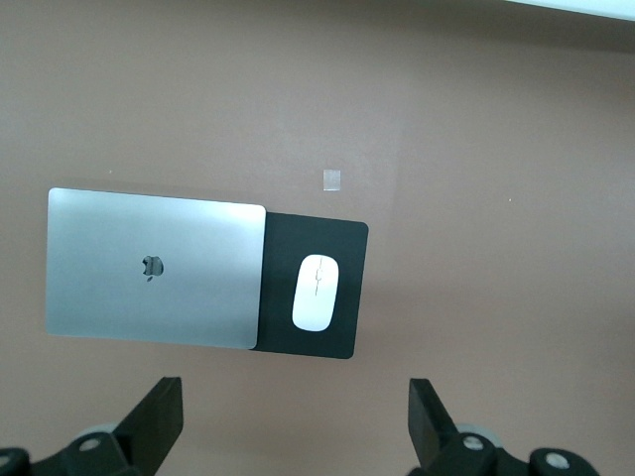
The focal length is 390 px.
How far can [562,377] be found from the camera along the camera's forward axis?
1.944ft

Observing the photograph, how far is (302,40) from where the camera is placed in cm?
53.2

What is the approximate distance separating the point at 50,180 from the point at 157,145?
0.161 metres

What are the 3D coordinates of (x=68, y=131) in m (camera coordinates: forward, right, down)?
(0.534, -0.353, -0.156)

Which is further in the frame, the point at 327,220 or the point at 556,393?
the point at 556,393

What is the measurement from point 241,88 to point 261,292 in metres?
0.290

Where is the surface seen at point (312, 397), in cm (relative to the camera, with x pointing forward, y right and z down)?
(58.2, -1.3, 23.5)

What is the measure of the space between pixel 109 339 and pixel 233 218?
259 mm

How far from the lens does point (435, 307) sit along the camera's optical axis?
1.888 feet

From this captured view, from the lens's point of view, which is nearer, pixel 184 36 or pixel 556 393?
pixel 184 36

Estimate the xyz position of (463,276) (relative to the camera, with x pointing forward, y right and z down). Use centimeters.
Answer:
(57.2, 21.4, 5.1)

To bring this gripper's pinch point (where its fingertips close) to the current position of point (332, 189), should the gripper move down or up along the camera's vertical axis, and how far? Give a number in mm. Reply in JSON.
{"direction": "up", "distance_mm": 138}

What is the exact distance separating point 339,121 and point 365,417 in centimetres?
44.6

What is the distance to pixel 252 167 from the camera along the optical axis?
21.54 inches

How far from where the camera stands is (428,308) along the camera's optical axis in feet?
1.887

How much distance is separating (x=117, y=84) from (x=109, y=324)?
341 millimetres

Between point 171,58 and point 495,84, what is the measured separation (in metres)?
0.459

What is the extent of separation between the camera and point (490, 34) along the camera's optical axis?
54.0 cm

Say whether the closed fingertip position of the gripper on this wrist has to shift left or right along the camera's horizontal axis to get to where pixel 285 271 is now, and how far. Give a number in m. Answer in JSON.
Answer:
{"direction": "left", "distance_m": 0.041}

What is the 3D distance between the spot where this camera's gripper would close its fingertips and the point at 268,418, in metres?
0.472

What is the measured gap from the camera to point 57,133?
53.4 cm

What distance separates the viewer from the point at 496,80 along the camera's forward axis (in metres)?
0.546

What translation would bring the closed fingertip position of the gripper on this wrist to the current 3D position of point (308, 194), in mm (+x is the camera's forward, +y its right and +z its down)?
(389, -8, -130)

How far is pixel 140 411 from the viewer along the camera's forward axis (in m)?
0.123
